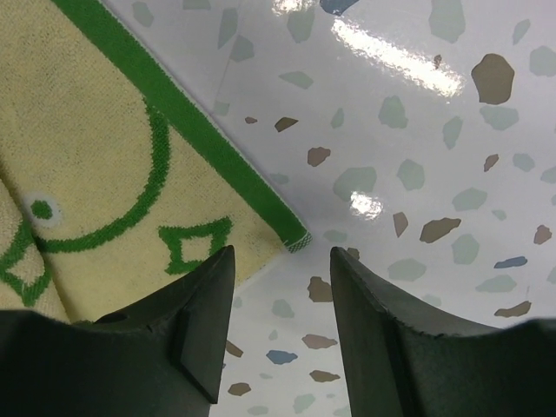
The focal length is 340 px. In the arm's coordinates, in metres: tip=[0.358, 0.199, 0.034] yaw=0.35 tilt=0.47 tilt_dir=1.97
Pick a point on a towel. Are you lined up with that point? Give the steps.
Towel: pixel (126, 184)
Going straight down, the gripper lands at: (283, 230)
Offset right in the image ≈ -0.075 m
Offset up in the image ≈ 0.023 m
Image right, in the arm's axes = (cos(yaw), sin(yaw)) = (cos(0.35), sin(0.35)) = (0.939, 0.343)
Image up, in the arm's axes = (-sin(yaw), cos(yaw)) = (-0.343, 0.939)
Move = offset right · image right + offset up · image up = -0.075 · (0.939, 0.343) + 0.023 · (-0.343, 0.939) = (-0.078, -0.004) m
Target = tip + move = (0.358, 0.199) + (-0.078, -0.004) = (0.280, 0.195) m
Distance to move = √((-0.078)² + (-0.004)²) = 0.078 m
Lined up (within 0.02 m)? 0.078 ≥ 0.02, so no
